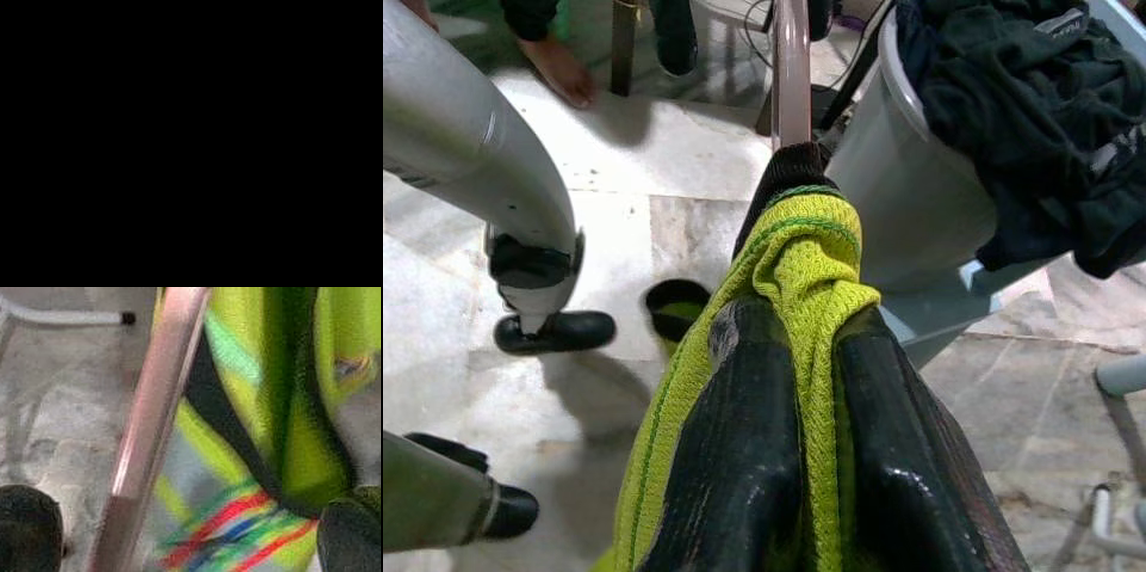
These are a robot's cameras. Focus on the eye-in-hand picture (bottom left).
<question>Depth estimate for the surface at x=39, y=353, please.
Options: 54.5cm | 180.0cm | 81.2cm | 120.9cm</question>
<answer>120.9cm</answer>
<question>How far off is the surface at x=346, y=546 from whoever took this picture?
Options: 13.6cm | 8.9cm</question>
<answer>8.9cm</answer>
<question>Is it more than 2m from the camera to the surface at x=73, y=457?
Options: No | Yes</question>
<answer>No</answer>
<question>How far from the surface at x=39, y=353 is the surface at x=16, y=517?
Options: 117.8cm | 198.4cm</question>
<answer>117.8cm</answer>
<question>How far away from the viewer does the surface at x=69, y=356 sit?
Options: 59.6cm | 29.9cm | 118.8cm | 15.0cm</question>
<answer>118.8cm</answer>
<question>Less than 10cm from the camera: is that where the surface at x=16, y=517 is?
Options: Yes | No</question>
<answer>Yes</answer>
